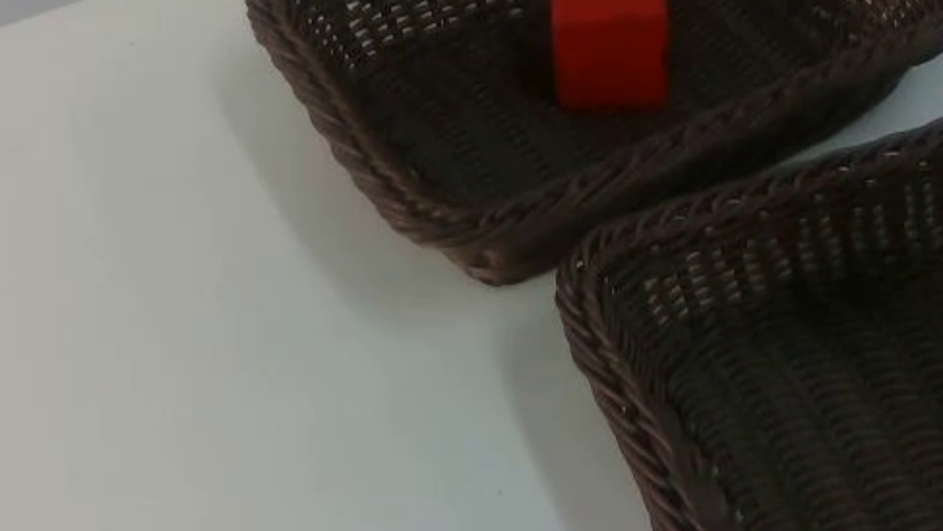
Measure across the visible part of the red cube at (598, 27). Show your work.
Physical span ≈ 4.9 cm
Edges: (552, 27), (667, 27)
Span in the image = 667 - 552 = 115 px
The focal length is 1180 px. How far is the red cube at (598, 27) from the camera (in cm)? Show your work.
Distance from the camera = focal length · physical span / span in the image = 1180 · 4.9 / 115 = 50.3 cm
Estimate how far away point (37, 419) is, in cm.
47.8
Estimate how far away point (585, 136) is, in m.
0.538
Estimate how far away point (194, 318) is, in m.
0.506
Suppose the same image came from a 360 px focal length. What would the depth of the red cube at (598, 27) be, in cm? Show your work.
Distance from the camera = focal length · physical span / span in the image = 360 · 4.9 / 115 = 15.3 cm
